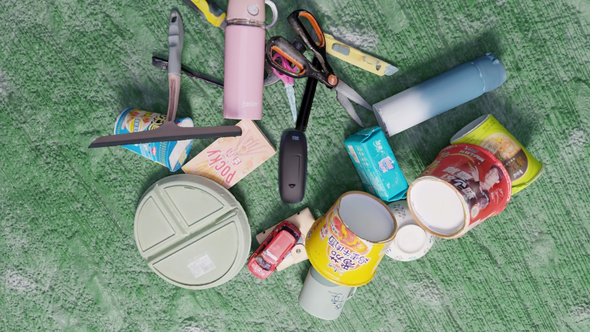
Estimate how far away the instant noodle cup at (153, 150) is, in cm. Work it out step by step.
Opposite edges: (113, 133), (191, 146)
Physical size across the view ≈ 13.8 cm
Apparent size = sqrt((191 - 113)^2 + (146 - 133)^2) = 79 px
Focal length ≈ 420 px
Distance = focal length * physical size / apparent size = 420 * 13.8 / 79 = 73.4 cm
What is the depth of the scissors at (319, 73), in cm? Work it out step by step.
Opposite edges: (291, 12), (363, 126)
Physical size across the view ≈ 22.8 cm
Apparent size = sqrt((363 - 291)^2 + (126 - 12)^2) = 135 px
Distance = focal length * physical size / apparent size = 420 * 22.8 / 135 = 70.9 cm
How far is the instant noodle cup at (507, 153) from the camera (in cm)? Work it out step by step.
Opposite edges: (467, 124), (529, 184)
Physical size across the view ≈ 14.7 cm
Apparent size = sqrt((529 - 467)^2 + (184 - 124)^2) = 86 px
Distance = focal length * physical size / apparent size = 420 * 14.7 / 86 = 71.8 cm
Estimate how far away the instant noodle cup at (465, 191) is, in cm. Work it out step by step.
Opposite edges: (494, 155), (424, 230)
Physical size across the view ≈ 16.5 cm
Apparent size = sqrt((494 - 424)^2 + (230 - 155)^2) = 103 px
Distance = focal length * physical size / apparent size = 420 * 16.5 / 103 = 67.3 cm
